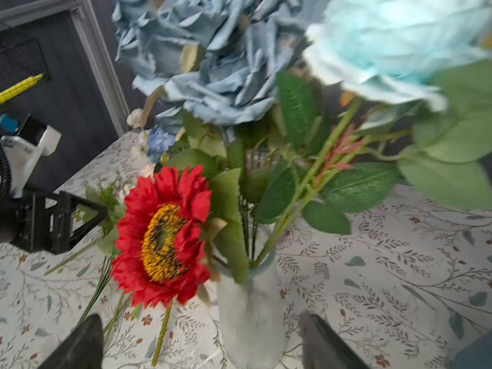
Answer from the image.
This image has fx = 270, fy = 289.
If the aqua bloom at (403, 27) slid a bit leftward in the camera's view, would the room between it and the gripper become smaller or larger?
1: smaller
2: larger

1

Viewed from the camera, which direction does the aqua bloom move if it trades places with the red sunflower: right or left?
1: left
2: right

1

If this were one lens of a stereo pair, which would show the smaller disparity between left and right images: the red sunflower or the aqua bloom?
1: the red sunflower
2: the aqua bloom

1

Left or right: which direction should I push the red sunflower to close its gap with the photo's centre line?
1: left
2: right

2

